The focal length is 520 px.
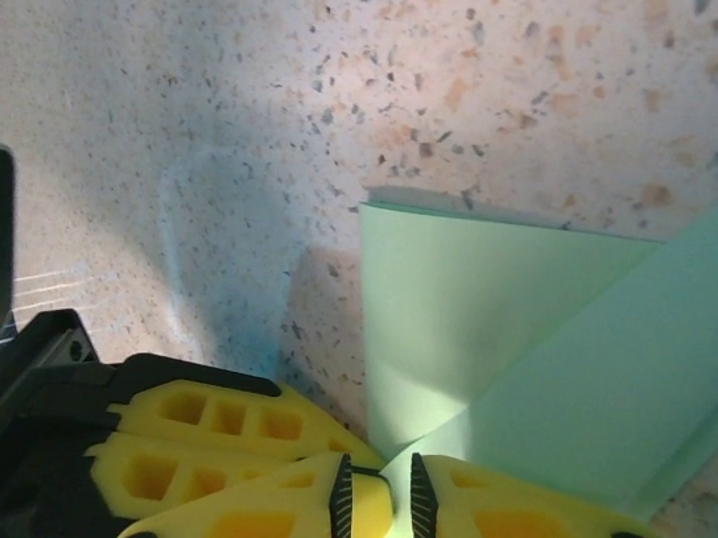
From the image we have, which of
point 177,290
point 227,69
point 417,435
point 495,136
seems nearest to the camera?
point 495,136

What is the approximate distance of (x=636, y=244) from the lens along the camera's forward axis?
0.071 m

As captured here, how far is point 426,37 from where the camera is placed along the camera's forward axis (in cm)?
9.0

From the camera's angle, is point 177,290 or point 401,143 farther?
point 177,290

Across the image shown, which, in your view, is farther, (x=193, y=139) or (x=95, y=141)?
(x=95, y=141)

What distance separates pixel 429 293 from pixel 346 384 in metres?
0.041

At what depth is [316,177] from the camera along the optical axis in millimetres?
122

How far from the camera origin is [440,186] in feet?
0.311

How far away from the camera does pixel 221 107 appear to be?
0.484 feet

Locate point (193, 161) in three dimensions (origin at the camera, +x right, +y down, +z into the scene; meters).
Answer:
(-0.053, -0.034, 0.168)

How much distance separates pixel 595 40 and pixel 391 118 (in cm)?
4.0

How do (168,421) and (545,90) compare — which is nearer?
(545,90)

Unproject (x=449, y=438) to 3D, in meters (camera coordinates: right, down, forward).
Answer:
(0.019, 0.035, 0.105)

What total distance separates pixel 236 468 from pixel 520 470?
0.058m

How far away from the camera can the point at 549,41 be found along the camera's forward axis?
74mm

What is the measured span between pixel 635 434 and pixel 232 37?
0.418ft

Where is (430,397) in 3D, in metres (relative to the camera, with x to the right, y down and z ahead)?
(0.015, 0.027, 0.107)

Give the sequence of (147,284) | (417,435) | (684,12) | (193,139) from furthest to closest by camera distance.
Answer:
(147,284)
(193,139)
(417,435)
(684,12)

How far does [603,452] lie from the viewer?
0.261 ft

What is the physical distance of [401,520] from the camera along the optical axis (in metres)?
0.121

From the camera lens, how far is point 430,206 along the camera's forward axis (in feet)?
0.320

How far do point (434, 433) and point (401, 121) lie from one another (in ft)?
0.211
